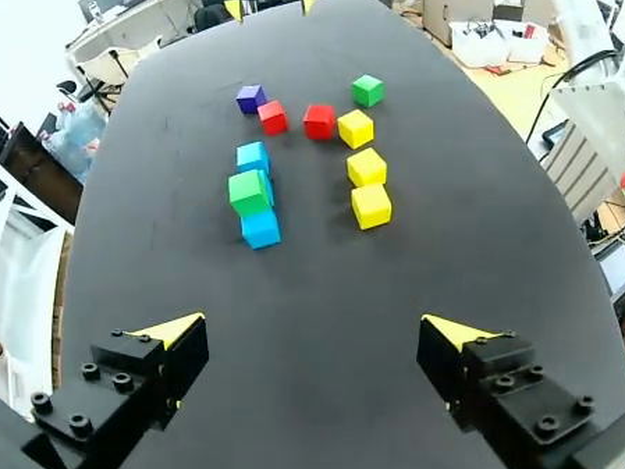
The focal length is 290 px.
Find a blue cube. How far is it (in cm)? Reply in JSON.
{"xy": [259, 227], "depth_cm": 27.4}
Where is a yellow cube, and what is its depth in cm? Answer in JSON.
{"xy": [370, 202], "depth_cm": 26.8}
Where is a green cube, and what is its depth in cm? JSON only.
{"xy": [249, 198], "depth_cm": 26.0}
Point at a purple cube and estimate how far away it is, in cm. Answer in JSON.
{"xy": [249, 98], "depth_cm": 38.6}
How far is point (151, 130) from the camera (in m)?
0.45
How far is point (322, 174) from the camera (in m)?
0.33
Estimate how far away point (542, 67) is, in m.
1.55
